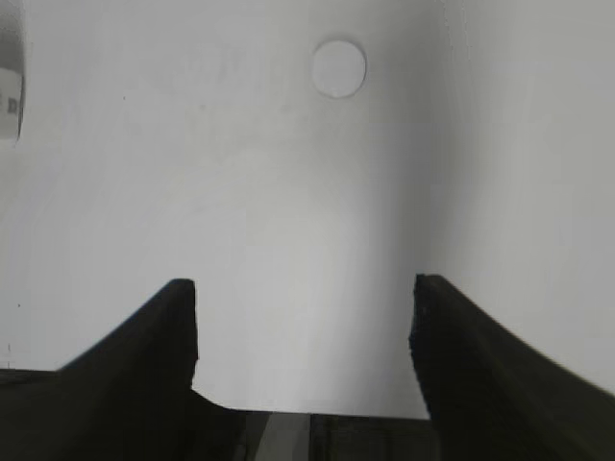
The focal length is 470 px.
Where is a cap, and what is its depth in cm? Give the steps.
Location: (338, 68)
Edges: (338, 39), (338, 98)
Size in the image = 98 - 39 = 59 px
Real size: about 4.0 cm
Distance = focal length * real size / size in the image = 470 * 4.0 / 59 = 31.9 cm
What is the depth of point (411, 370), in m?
0.35
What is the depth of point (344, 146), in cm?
34.2
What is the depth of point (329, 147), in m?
0.34
